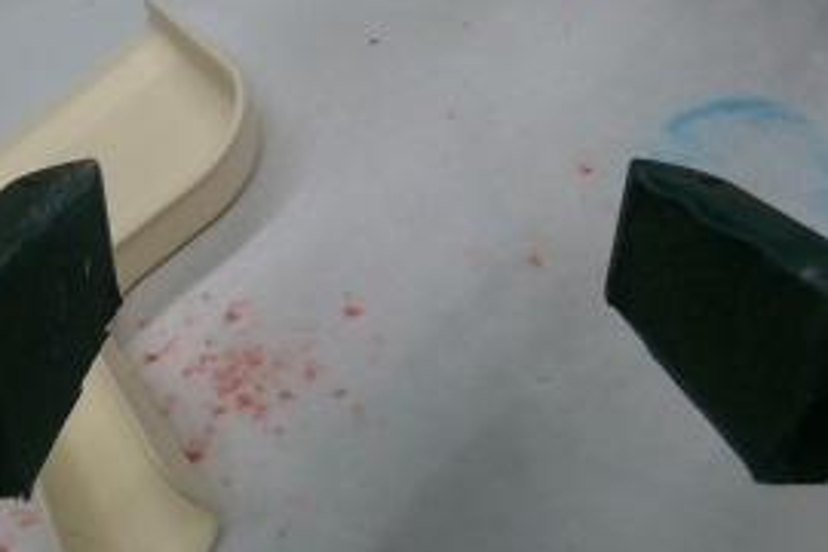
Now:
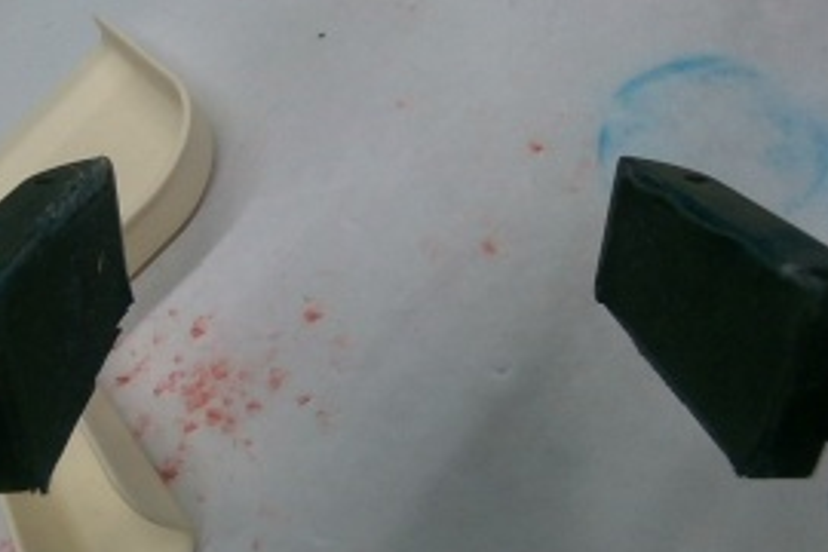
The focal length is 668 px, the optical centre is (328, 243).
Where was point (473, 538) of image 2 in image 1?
[507, 541]
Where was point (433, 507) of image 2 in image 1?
[468, 508]
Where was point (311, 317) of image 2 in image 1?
[350, 313]
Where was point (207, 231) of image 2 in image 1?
[247, 219]
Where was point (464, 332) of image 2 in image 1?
[506, 340]
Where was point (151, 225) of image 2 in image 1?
[193, 208]
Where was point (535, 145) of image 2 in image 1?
[584, 167]
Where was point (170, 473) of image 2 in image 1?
[196, 455]
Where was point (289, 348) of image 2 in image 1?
[327, 340]
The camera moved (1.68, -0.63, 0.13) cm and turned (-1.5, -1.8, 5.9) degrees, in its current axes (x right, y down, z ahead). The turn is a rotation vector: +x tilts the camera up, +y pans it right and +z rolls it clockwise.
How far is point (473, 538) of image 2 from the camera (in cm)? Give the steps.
In image 1: (507, 541)
Lens distortion: small
Without the rotation = (507, 541) rotated by (1.5, 1.8, -5.9) degrees = (556, 502)
Disparity in x = 556 - 473 = 83 px
Pixels from centre = 556 - 328 = 228 px
Depth = (focal length * move right - pixels from centre * move ahead) / disparity = (668 * 1.68 - 228 * 0.13) / 83 = (1122.24 - 29.64) / 83 = 1092.6 / 83 = 13.2 cm
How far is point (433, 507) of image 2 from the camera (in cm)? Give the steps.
In image 1: (468, 508)
Lens distortion: small
Without the rotation = (468, 508) rotated by (1.5, 1.8, -5.9) degrees = (514, 473)
Disparity in x = 514 - 433 = 81 px
Pixels from centre = 514 - 328 = 186 px
Depth = (focal length * move right - pixels from centre * move ahead) / disparity = (668 * 1.68 - 186 * 0.13) / 81 = (1122.24 - 24.18) / 81 = 1098.06 / 81 = 13.6 cm
